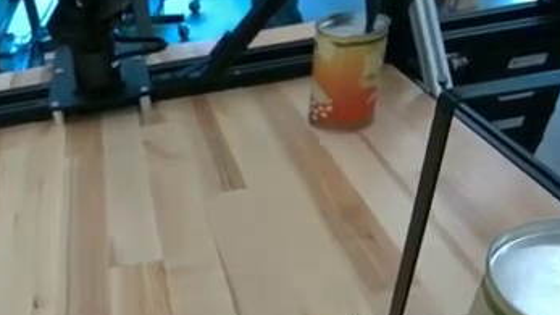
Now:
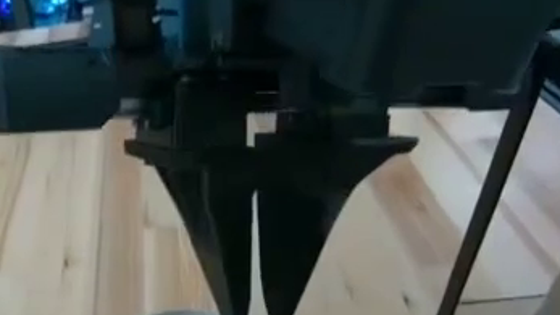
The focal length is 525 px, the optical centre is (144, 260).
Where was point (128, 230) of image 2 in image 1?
[94, 268]
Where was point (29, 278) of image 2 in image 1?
out of view
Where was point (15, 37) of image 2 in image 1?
out of view
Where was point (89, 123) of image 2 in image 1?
moved
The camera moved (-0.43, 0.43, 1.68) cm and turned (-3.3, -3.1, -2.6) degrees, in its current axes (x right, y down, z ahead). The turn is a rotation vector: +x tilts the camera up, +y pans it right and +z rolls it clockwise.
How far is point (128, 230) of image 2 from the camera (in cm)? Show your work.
Same point in image 1: (94, 268)
Lens distortion: small
With the camera's turn undone = (94, 268) rotated by (3.3, 3.1, 2.6) degrees = (123, 236)
Shift in y = 236 - 230 = 6 px, too small to triangulate
Depth by eye ~ 40.7 cm
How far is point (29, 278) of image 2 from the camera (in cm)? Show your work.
Same point in image 1: out of view, so can't triangulate
Depth by eye ~ 38.4 cm
